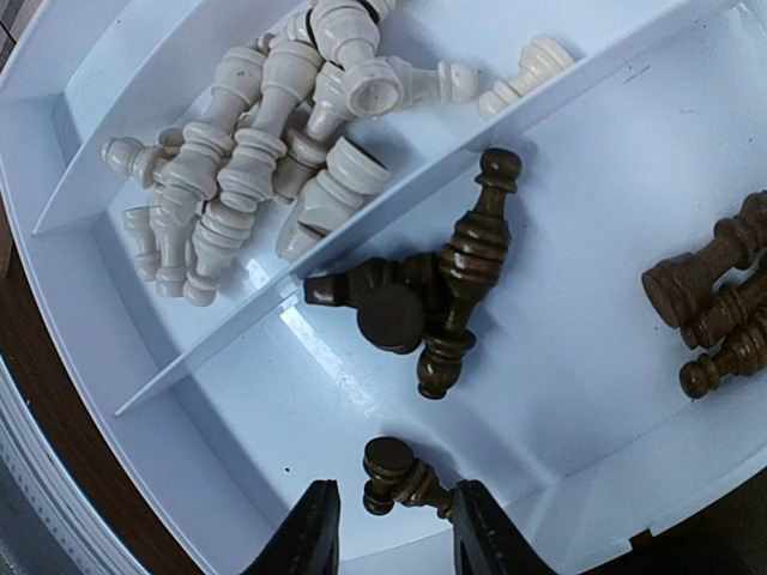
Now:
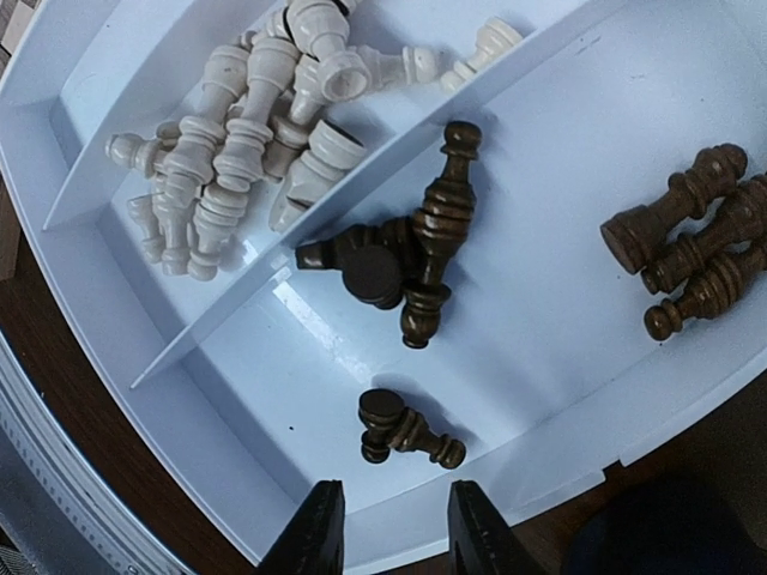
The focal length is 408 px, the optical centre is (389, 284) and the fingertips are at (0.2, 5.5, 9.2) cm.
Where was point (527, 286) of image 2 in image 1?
[558, 335]
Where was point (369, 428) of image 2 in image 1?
[374, 479]
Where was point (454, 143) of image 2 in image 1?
[492, 173]
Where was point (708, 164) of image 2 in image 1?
[758, 210]
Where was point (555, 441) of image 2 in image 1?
[575, 502]
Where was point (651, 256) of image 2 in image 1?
[696, 309]
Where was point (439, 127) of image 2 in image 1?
[474, 154]
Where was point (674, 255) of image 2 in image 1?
[717, 308]
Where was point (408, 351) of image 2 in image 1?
[423, 400]
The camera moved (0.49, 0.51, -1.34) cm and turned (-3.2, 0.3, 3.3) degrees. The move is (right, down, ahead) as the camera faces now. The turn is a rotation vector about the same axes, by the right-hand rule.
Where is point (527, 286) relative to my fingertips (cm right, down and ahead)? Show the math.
Match in image 1: (558, 335)
Lens distortion: too large to triangulate
Estimated depth ~ 12.2 cm
Right of the camera ~ 4.3 cm
Down from the camera ~ 0.1 cm
Offset = (right, down, depth) - fingertips = (4.3, 0.1, 12.2) - (0.2, 5.5, 9.2) = (4.1, -5.4, 3.0) cm
Between the fingers? no
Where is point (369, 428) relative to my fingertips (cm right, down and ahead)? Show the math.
Match in image 1: (374, 479)
Lens distortion: too large to triangulate
Estimated depth ~ 13.1 cm
Right of the camera ~ -0.7 cm
Down from the camera ~ 4.8 cm
Offset = (right, down, depth) - fingertips = (-0.7, 4.8, 13.1) - (0.2, 5.5, 9.2) = (-0.9, -0.7, 3.9) cm
Between the fingers? no
